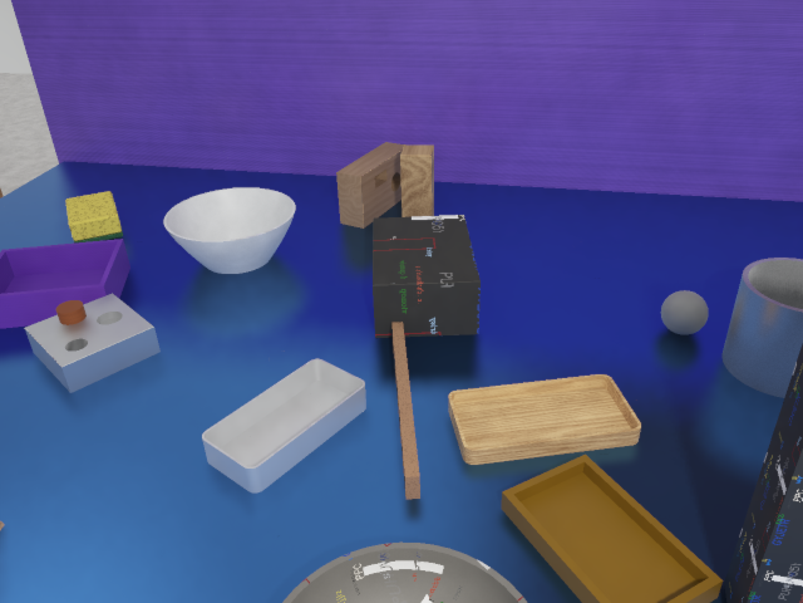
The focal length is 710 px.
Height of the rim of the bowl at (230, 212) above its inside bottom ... 56 millimeters
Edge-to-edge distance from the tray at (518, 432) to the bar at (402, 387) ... 32 millimeters
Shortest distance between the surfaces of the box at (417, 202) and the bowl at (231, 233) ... 132 millimeters
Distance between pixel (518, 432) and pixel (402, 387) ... 103 millimeters
